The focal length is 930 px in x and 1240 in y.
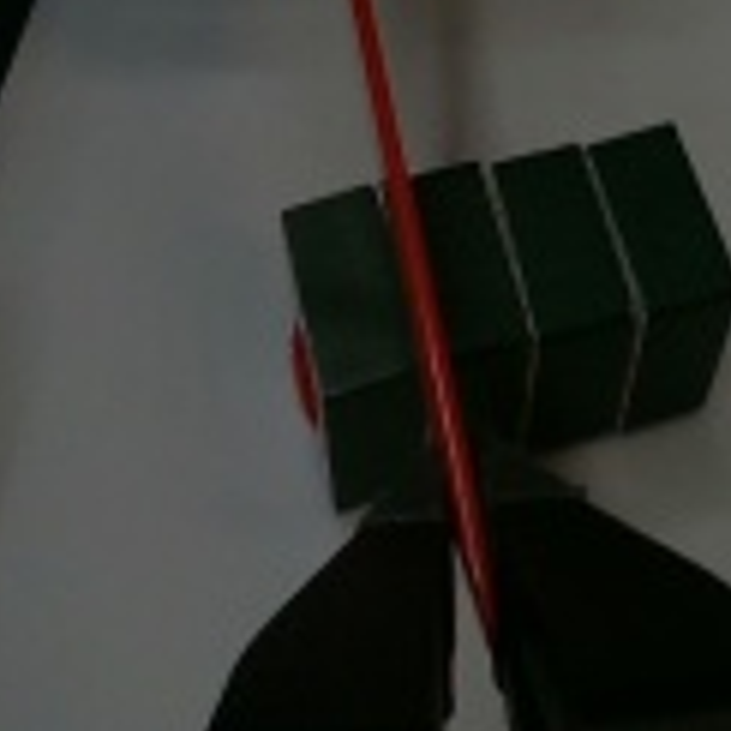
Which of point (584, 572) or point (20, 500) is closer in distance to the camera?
point (584, 572)

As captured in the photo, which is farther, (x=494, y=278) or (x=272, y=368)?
(x=272, y=368)

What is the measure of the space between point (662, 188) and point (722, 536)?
5.2cm

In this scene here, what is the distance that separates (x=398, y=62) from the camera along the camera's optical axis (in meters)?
0.238

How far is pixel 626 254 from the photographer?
164 millimetres

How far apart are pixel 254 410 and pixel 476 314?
0.193 feet

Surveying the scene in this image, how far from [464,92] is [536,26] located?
1.03 inches

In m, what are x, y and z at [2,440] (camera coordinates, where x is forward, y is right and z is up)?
(0.202, -0.076, -0.012)

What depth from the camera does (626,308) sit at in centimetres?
15.9

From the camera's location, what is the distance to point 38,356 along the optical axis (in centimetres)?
21.0

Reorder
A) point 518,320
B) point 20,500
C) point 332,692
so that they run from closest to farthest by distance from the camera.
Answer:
point 332,692 < point 518,320 < point 20,500

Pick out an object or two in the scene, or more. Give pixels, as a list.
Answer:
- red knife (422, 302)

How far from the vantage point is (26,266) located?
22.1cm

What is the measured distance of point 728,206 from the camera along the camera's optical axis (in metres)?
0.209

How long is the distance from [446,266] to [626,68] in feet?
0.309

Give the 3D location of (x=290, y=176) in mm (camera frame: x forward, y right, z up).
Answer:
(226, -18, 34)

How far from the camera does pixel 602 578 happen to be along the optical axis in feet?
0.296

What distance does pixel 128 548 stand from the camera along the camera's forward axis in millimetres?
189
